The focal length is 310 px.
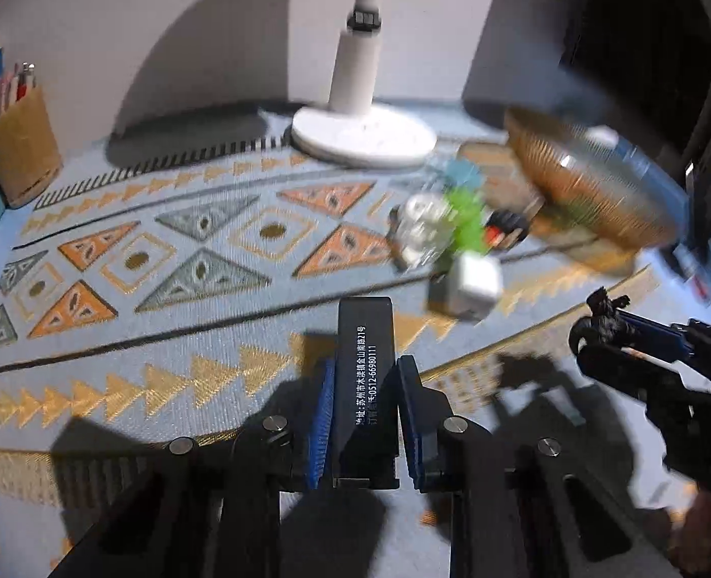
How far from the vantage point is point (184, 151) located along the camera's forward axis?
26.2 centimetres

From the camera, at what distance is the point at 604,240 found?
0.273 meters

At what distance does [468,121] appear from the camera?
0.412 metres

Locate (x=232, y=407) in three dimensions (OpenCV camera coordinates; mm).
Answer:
(-57, 55, 128)

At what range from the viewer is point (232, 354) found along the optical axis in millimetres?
145

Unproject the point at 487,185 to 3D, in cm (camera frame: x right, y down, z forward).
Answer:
(13.6, -10.7, 29.1)

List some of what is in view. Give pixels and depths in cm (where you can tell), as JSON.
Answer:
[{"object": "figurine", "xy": [601, 307], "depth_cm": 12.0}, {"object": "clear jar", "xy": [420, 230]}, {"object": "flat black box", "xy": [366, 351], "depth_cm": 12.1}]

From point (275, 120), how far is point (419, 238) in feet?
0.813

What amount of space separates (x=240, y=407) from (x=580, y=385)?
7.86 inches

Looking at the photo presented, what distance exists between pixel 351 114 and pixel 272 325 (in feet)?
0.859

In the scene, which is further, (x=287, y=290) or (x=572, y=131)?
(x=572, y=131)

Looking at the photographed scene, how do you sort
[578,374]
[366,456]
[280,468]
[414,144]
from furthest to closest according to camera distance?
[414,144] → [578,374] → [366,456] → [280,468]

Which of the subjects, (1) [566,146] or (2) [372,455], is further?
(1) [566,146]

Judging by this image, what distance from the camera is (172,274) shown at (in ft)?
0.556

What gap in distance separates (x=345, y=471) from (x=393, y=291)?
11.5 cm

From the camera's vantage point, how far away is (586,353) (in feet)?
0.359

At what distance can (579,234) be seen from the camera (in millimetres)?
269

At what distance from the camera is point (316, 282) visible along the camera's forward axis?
0.595ft
